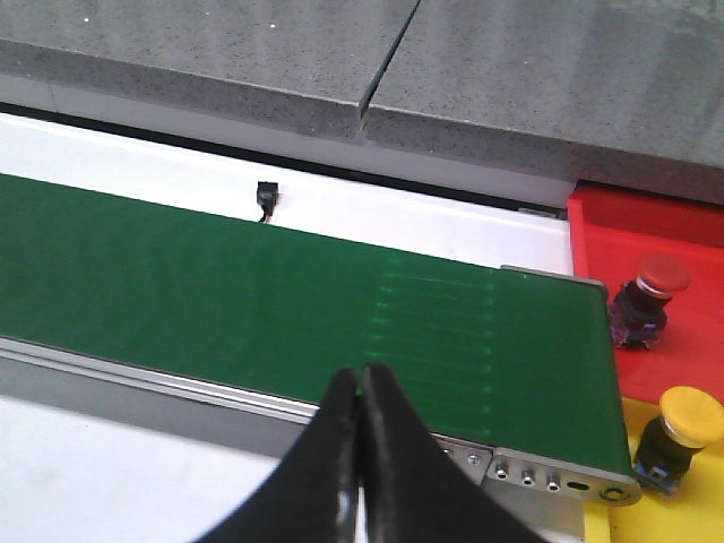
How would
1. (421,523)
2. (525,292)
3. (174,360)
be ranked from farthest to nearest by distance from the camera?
(525,292) → (174,360) → (421,523)

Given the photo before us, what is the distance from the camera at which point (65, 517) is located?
334 mm

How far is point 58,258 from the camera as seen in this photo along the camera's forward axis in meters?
0.395

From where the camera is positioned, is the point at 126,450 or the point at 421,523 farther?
the point at 126,450

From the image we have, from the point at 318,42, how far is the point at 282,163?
14.5 cm

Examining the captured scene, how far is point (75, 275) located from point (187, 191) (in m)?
0.207

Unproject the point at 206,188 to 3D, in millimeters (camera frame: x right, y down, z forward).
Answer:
(-159, -73, 582)

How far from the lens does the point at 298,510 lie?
6.7 cm

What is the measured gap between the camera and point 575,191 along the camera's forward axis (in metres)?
0.559

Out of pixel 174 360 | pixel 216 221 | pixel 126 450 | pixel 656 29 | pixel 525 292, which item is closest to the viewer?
pixel 174 360

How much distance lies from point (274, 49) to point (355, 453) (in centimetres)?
59.9

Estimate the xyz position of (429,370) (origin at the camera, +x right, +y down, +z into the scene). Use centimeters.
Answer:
(4.4, 7.0, 34.9)

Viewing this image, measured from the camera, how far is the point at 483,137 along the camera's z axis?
53.3 centimetres

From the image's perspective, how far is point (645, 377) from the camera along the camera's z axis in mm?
438

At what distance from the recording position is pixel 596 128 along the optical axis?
1.755 feet

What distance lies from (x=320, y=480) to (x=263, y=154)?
58.4cm

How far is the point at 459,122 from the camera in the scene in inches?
20.84

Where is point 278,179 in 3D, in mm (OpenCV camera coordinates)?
(-86, -86, 602)

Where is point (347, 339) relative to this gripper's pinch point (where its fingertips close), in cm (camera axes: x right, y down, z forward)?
(-1.0, 2.1, 24.4)

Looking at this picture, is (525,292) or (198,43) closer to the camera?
(525,292)

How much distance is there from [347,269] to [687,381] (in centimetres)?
28.0

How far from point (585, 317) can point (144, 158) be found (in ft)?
1.558

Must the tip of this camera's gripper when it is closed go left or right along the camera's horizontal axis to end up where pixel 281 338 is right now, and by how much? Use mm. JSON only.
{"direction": "left", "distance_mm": 53}

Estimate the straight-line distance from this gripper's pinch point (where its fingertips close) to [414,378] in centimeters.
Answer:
23.3

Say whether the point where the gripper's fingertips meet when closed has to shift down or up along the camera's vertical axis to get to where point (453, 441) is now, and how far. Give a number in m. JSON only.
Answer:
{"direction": "down", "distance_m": 0.072}

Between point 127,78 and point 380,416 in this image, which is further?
point 127,78

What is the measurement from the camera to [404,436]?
0.282 ft
